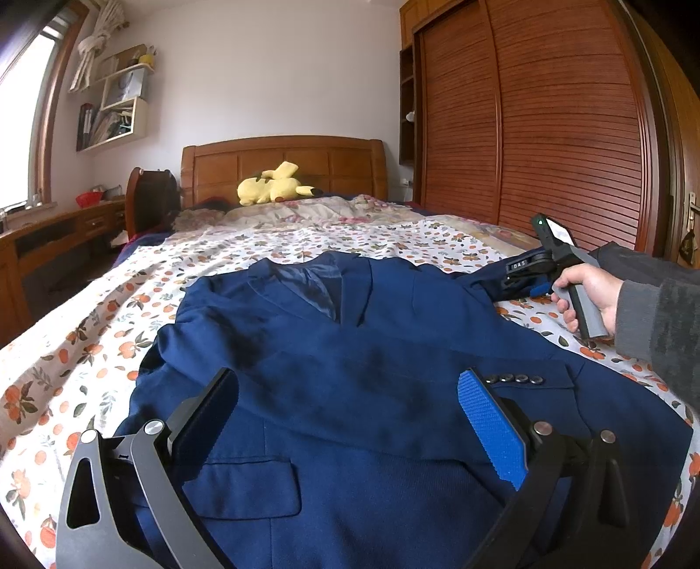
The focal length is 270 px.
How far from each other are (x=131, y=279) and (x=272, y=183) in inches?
49.68

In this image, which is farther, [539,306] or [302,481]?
[539,306]

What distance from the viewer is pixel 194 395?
20.3 cm

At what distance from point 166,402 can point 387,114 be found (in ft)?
7.337

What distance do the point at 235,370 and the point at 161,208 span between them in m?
1.444

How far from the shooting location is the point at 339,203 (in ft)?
4.849

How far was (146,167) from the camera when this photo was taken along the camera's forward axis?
1388 millimetres

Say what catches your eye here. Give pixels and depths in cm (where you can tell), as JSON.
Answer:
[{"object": "yellow plush toy", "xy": [274, 184], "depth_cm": 150.4}, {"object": "wooden headboard", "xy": [310, 157], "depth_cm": 167.5}, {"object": "louvred wooden wardrobe", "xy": [547, 123], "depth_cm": 63.0}, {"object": "desk", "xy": [53, 237]}, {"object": "navy blue suit jacket", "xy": [333, 350], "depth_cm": 26.5}]

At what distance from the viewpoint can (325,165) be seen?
5.620 feet

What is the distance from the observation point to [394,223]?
1128mm

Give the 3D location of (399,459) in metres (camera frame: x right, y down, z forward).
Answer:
(0.032, 0.104, 0.144)

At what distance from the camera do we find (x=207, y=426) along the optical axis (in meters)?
0.075

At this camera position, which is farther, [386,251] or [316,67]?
[316,67]

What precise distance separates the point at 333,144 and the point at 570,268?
5.945ft

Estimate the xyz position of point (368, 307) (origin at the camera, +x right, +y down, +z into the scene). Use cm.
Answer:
(2.7, 2.0, 38.7)

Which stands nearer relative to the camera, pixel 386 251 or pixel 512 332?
pixel 512 332

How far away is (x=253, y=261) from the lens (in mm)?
616

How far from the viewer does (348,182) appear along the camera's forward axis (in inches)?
70.13
